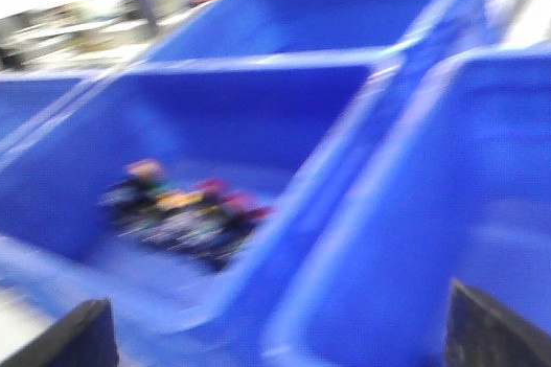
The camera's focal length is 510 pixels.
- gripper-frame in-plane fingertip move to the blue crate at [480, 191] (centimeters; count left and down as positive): (-18.9, 9.9)
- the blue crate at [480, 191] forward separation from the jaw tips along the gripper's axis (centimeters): 35.2
